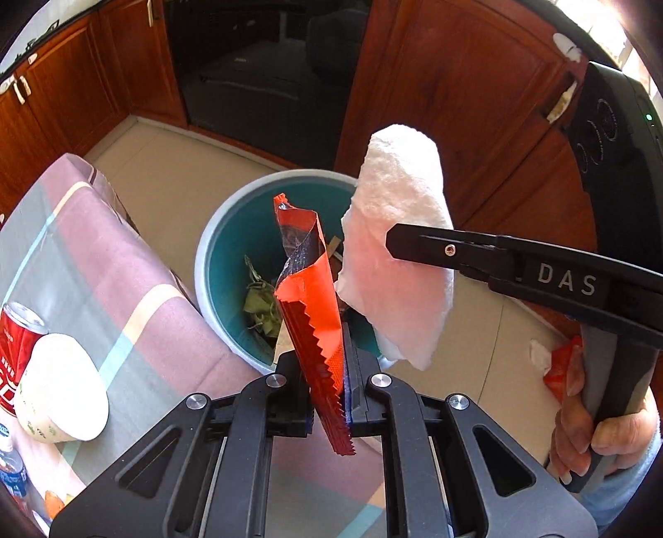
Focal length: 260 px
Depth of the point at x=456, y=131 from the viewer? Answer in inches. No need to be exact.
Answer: 15 in
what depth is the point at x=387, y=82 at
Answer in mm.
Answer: 370 mm
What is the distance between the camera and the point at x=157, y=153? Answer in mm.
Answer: 815 mm
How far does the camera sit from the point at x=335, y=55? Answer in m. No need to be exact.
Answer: 0.36 m
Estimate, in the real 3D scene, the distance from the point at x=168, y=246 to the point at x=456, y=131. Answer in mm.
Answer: 809 mm
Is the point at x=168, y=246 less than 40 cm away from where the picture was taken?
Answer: no
